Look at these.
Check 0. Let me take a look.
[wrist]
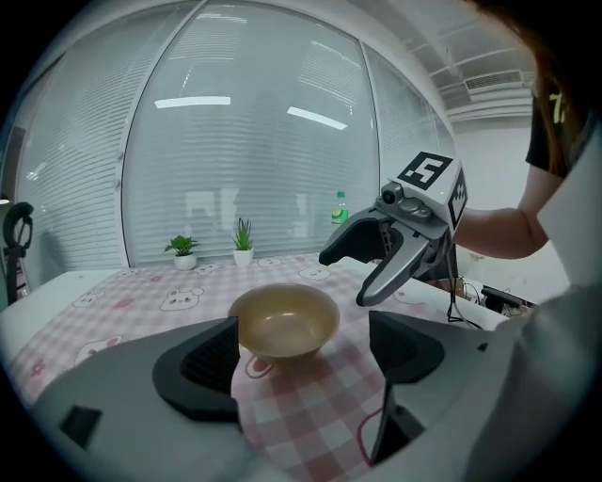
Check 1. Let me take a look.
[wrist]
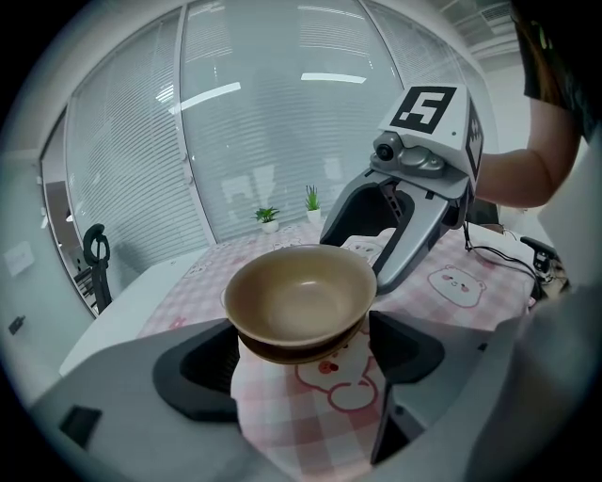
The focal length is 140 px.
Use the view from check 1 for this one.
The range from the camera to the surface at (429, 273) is 173 mm.
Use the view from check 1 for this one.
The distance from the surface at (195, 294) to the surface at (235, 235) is 367 mm.
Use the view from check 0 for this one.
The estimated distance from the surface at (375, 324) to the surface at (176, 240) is 485 mm.
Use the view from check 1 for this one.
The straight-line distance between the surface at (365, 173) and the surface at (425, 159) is 74 mm.
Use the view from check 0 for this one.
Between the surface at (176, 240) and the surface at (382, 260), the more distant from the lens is the surface at (176, 240).
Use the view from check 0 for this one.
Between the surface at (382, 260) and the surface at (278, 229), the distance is 422 mm.
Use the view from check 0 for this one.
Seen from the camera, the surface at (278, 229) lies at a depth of 512 mm.
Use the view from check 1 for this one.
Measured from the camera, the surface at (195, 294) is 245 mm away.
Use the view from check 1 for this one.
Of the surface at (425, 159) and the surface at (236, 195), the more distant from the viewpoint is the surface at (236, 195).
